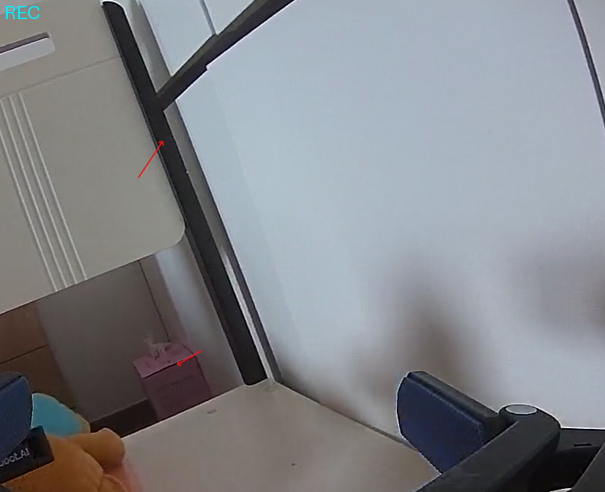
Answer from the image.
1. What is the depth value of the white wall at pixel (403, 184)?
Approximately 30.9 cm.
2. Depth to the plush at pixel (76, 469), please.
Its depth is about 33.2 cm.
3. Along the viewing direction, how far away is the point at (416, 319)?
Roughly 34.3 cm.
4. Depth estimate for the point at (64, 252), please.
I'd estimate 55.7 cm.
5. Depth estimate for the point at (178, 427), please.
Estimated at 55.1 cm.
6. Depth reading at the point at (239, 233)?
Close to 57.6 cm.
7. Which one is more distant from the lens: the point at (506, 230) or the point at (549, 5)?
That's the point at (506, 230).
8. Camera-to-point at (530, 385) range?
I'd say 26.8 cm.
